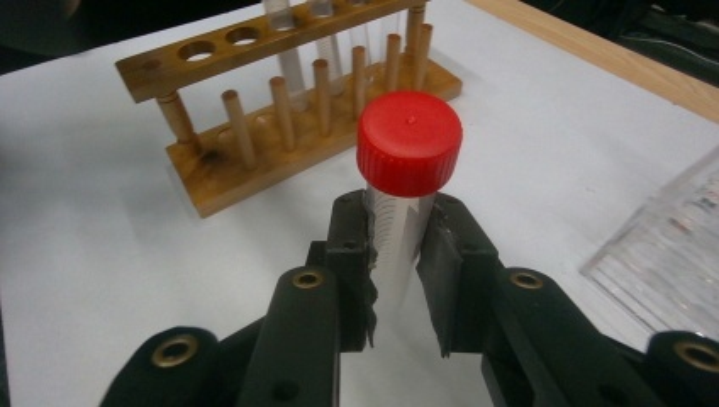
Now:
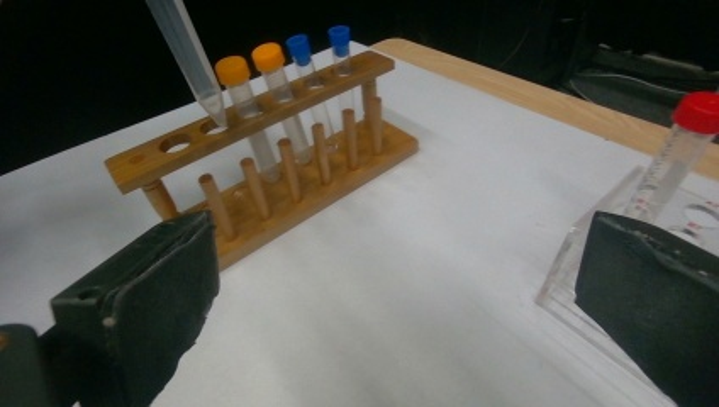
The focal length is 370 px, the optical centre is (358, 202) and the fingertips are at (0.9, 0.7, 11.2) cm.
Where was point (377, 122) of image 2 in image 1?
[423, 55]
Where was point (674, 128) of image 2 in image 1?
out of view
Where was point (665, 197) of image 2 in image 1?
out of view
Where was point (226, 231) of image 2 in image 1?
[246, 159]
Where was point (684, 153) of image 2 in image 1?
out of view
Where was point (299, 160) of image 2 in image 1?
[331, 89]
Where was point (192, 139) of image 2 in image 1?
[216, 49]
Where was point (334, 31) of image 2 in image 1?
out of view
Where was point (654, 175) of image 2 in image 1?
out of view
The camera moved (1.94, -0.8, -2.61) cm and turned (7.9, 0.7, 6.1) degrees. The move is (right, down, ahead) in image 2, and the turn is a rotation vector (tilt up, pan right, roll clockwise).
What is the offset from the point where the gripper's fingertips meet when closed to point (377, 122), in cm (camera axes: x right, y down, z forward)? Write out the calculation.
Same point in image 1: (423, 55)
Lens distortion: small
Without the rotation = (423, 55) rotated by (-7.9, -0.7, -6.1) degrees = (403, 106)
Disparity in x = 403 - 377 = 26 px
Pixels from centre = 403 - 358 = 45 px
Depth = (focal length · move right - pixels from centre · move ahead) / disparity = (370 · 1.94 - 45 · (-2.61)) / 26 = (717.8 - (-117.45)) / 26 = 835.25 / 26 = 32.1 cm
Right of the camera = (x - centre x) · depth / focal length = (377 - 358) · 32.1 / 370 = 1.6 cm
Down from the camera = (y - centre y) · depth / focal length = (122 - 202) · 32.1 / 370 = -6.9 cm
From the fingertips = (right, down, depth) - fingertips = (1.6, -6.9, 32.1) - (0.9, 0.7, 11.2) = (0.7, -7.6, 20.9) cm
Between the fingers? no
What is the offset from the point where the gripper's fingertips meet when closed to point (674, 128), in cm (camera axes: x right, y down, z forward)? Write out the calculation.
Same point in image 1: out of view, so can't triangulate
Depth by eye ≈ 18.1 cm
Right of the camera ≈ 15.6 cm
Down from the camera ≈ -3.7 cm
From the fingertips = (right, down, depth) - fingertips = (15.6, -3.7, 18.1) - (0.9, 0.7, 11.2) = (14.7, -4.4, 6.9) cm
Between the fingers? no
